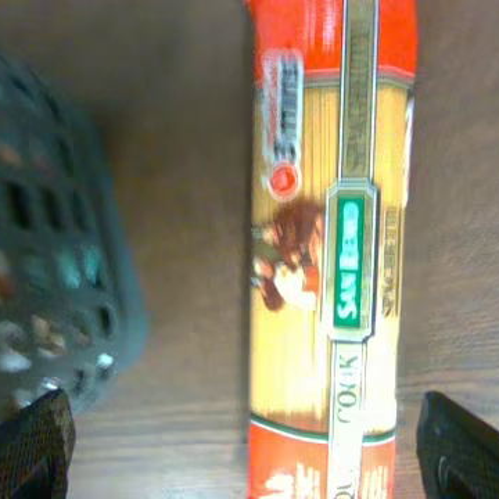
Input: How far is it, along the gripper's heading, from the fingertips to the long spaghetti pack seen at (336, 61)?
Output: To be level with the long spaghetti pack seen at (336, 61), the gripper must still advance 16.1 centimeters.
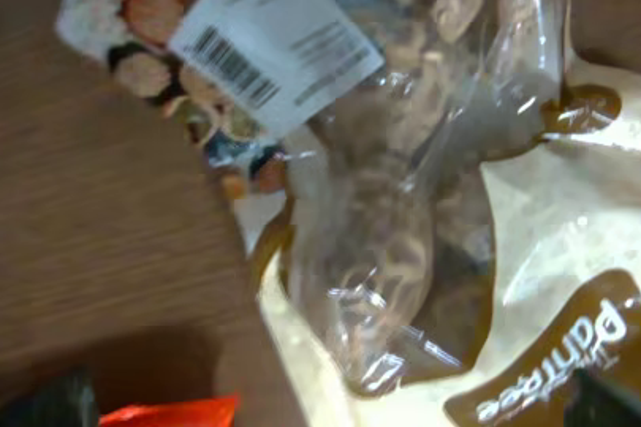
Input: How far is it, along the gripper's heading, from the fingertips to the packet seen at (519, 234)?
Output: To be level with the packet seen at (519, 234), the gripper must still advance 5.7 centimeters.
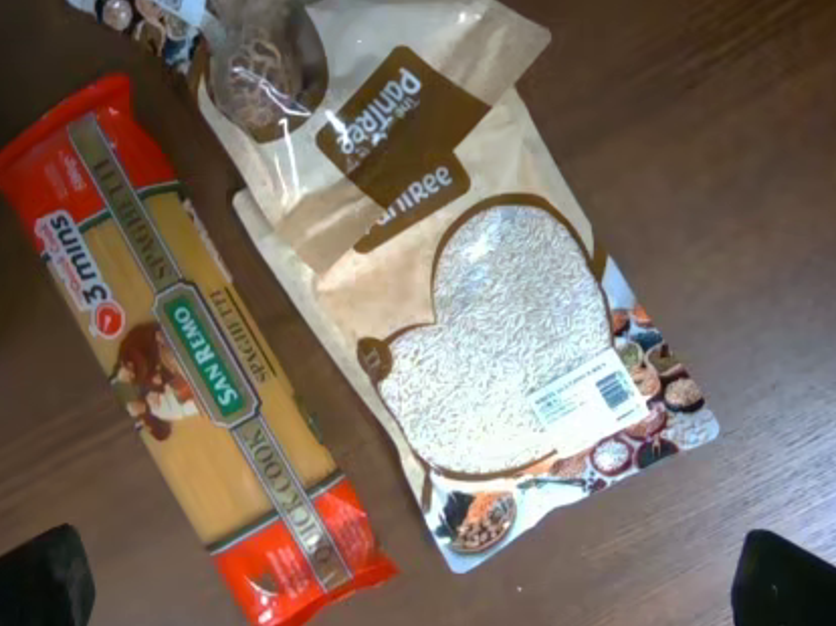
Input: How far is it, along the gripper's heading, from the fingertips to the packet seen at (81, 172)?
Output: To be level with the packet seen at (81, 172), the gripper must still advance 27.1 centimeters.
